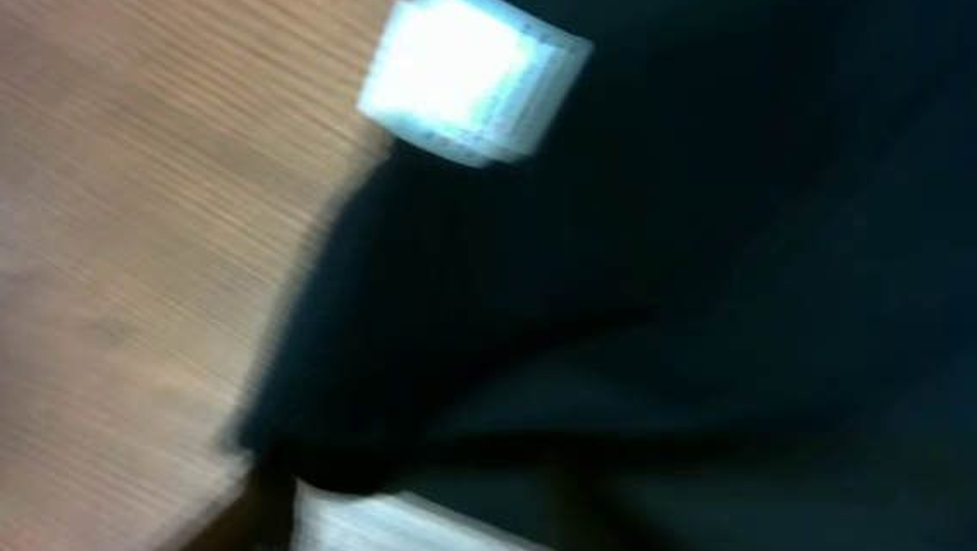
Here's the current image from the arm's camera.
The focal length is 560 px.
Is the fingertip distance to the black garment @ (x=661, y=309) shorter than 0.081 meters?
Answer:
No
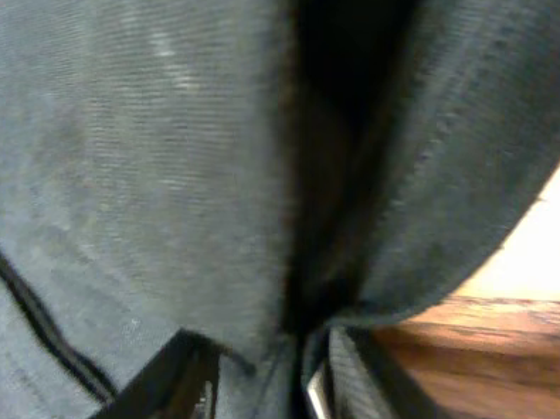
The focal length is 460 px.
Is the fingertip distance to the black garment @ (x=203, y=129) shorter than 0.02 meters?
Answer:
No
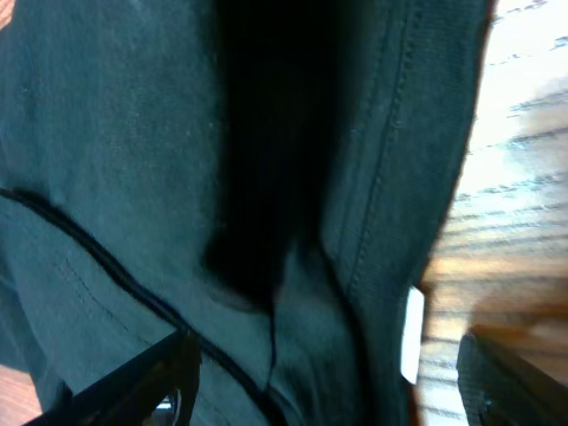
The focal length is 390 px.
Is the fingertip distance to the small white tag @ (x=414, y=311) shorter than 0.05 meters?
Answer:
Yes
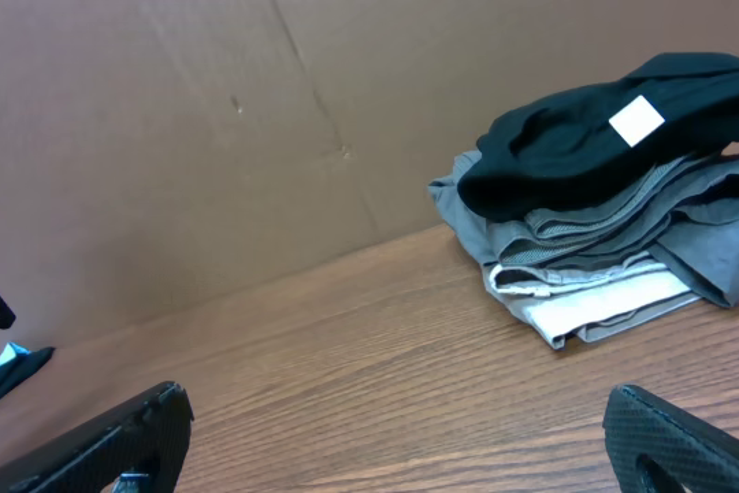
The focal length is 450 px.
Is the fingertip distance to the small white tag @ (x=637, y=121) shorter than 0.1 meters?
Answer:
No
